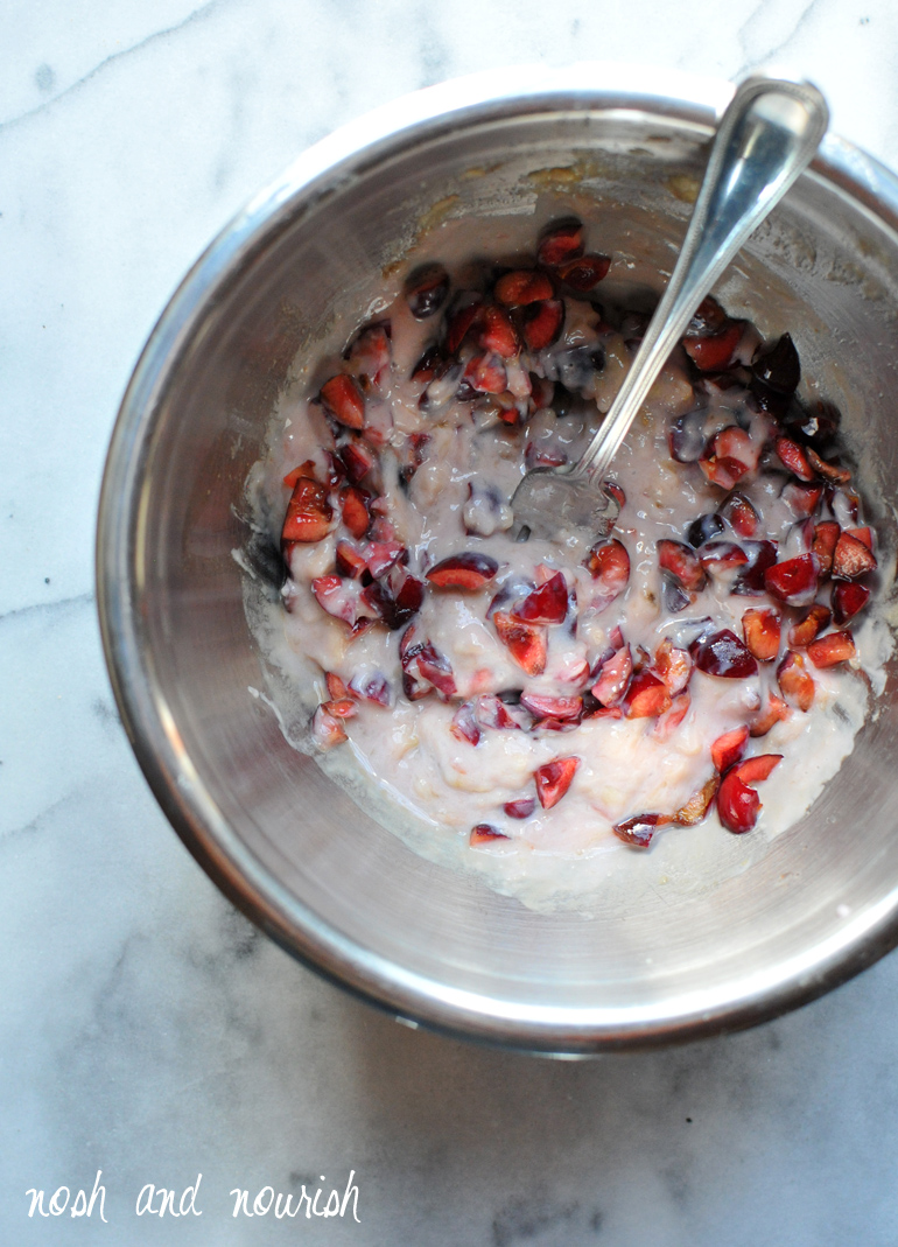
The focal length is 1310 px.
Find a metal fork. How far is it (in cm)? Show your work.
Location: (710, 246)
Endpoints: (545, 534), (800, 85)
Span in the image = √((800 - 545)² + (534 - 85)²) = 516 px
Actual span ≈ 14.0 cm
Distance = focal length × actual span / span in the image = 1310 × 14.0 / 516 = 35.5 cm
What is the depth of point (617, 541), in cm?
44.8
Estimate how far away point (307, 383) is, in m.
0.410
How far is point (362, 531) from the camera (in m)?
0.432
